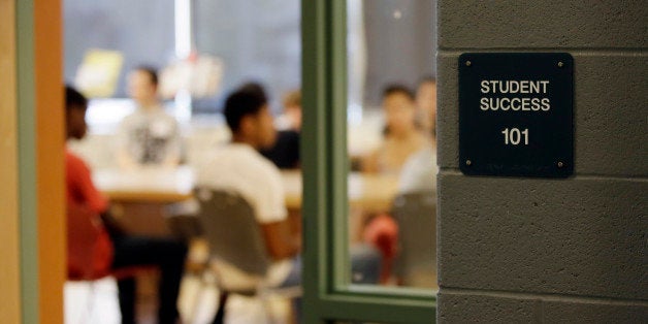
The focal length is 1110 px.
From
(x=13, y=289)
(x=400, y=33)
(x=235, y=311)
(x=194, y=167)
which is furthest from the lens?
(x=194, y=167)

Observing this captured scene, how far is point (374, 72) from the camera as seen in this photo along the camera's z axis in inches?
310

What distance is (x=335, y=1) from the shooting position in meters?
3.04

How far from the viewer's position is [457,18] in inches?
81.9

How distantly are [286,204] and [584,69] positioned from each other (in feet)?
12.1

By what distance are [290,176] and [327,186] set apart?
10.7 ft

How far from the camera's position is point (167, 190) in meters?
6.11

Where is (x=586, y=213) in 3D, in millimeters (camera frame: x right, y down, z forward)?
(477, 93, 2021)

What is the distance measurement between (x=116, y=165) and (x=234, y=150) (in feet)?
12.4

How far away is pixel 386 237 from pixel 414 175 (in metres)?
0.55

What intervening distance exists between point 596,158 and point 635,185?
0.08 m

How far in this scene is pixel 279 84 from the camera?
8.93 meters

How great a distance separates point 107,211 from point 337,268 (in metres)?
2.51

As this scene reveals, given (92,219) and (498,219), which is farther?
(92,219)

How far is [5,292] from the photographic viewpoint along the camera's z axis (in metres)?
2.99

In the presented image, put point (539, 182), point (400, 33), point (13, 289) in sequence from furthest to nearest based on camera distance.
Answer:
point (400, 33), point (13, 289), point (539, 182)

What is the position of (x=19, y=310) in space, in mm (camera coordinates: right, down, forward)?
(-827, 401, 3020)

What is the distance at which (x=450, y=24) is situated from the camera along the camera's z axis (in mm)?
2086

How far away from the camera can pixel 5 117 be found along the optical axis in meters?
2.96

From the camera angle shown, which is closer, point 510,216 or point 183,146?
point 510,216

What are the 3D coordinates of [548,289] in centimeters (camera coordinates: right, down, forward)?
(41, 24, 205)

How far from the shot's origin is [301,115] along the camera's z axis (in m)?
3.06

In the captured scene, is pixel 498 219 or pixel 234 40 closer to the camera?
pixel 498 219
